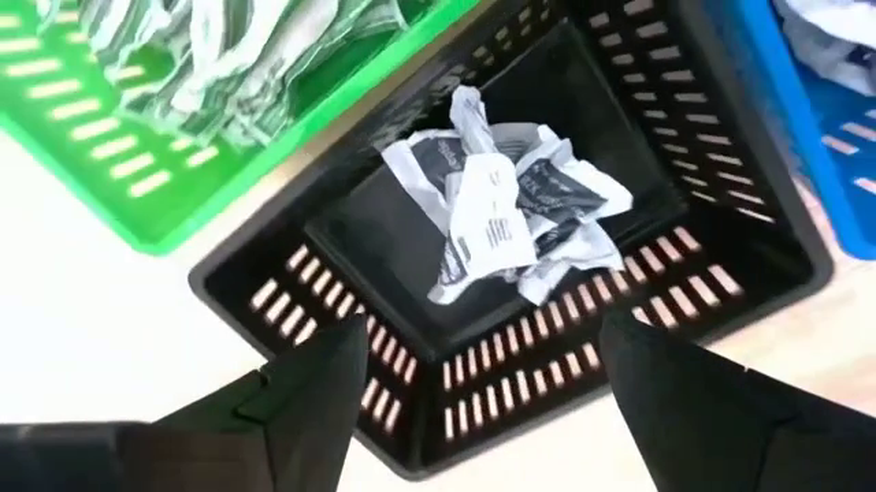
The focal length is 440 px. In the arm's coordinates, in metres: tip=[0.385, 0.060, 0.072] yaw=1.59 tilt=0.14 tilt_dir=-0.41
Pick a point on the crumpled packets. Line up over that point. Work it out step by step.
Crumpled packets: at (505, 212)
Going straight down, the gripper lands at: (480, 267)
Error right in the picture ≈ 0.008 m
Error up in the picture ≈ 0.015 m
Picture right, in the arm's axes = (cos(yaw), sin(yaw)) = (cos(1.59), sin(1.59)) = (-0.019, 1.000)
Picture up, in the arm's axes = (-sin(yaw), cos(yaw)) = (-1.000, -0.019)
Move = error right × picture right + error up × picture up = 0.008 × (-0.019, 1.000) + 0.015 × (-1.000, -0.019) = (-0.015, 0.008) m
New position = tip + move = (0.385, 0.060) + (-0.015, 0.008) = (0.370, 0.068) m
Length of the move = √((-0.015)² + 0.008²) = 0.017 m
Lined up before the move (within 0.02 m)? 0.017 < 0.02, so yes
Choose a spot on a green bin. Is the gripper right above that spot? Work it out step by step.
Green bin: at (123, 178)
Going straight down, the gripper lands at: (480, 267)
Error right in the picture ≈ -0.107 m
Error up in the picture ≈ 0.027 m
Picture right, in the arm's axes = (cos(yaw), sin(yaw)) = (cos(1.59), sin(1.59)) = (-0.019, 1.000)
Picture up, in the arm's axes = (-sin(yaw), cos(yaw)) = (-1.000, -0.019)
Move = error right × picture right + error up × picture up = -0.107 × (-0.019, 1.000) + 0.027 × (-1.000, -0.019) = (-0.025, -0.108) m
New position = tip + move = (0.385, 0.060) + (-0.025, -0.108) = (0.360, -0.048) m
Length of the move = √((-0.025)² + (-0.108)²) = 0.111 m
Lined up (within 0.02 m)? 0.111 ≥ 0.02, so no
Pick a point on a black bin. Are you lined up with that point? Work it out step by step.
Black bin: at (712, 217)
Going straight down, the gripper lands at: (480, 267)
Error right in the picture ≈ 0.080 m
Error up in the picture ≈ 0.007 m
Picture right, in the arm's axes = (cos(yaw), sin(yaw)) = (cos(1.59), sin(1.59)) = (-0.019, 1.000)
Picture up, in the arm's axes = (-sin(yaw), cos(yaw)) = (-1.000, -0.019)
Move = error right × picture right + error up × picture up = 0.080 × (-0.019, 1.000) + 0.007 × (-1.000, -0.019) = (-0.009, 0.080) m
New position = tip + move = (0.385, 0.060) + (-0.009, 0.080) = (0.376, 0.140) m
Length of the move = √((-0.009)² + 0.080²) = 0.081 m
Lined up (within 0.02 m)? 0.081 ≥ 0.02, so no
